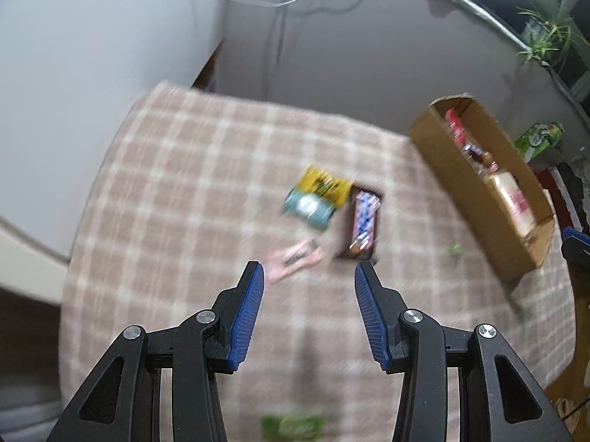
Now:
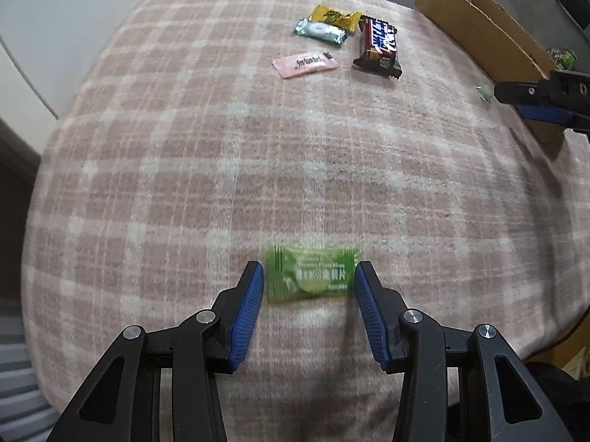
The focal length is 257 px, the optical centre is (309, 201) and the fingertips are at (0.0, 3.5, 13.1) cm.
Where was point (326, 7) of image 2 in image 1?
[316, 170]
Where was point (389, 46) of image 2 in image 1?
[369, 239]
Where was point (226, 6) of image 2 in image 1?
[218, 156]
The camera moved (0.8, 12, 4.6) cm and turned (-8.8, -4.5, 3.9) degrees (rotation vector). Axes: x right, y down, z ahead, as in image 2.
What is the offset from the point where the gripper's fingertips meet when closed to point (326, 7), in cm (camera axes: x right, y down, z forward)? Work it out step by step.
Match in image 1: (316, 170)
Lens distortion: too large to triangulate
Depth ≈ 19.8 cm
Right of the camera ≈ 1.6 cm
Down from the camera ≈ -19.0 cm
Offset = (right, down, depth) − fingertips = (1.6, -19.0, 19.8) − (0.0, 3.5, 13.1) = (1.6, -22.5, 6.7) cm
Is that point where the fingertips would close? no
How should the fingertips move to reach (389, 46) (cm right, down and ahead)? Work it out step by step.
Match in image 1: (369, 239)
Lens distortion: too large to triangulate
Depth ≈ 17.4 cm
Right of the camera ≈ 6.5 cm
Down from the camera ≈ -12.7 cm
Offset = (right, down, depth) − fingertips = (6.5, -12.7, 17.4) − (0.0, 3.5, 13.1) = (6.5, -16.2, 4.3) cm
Is that point where the fingertips would close? no
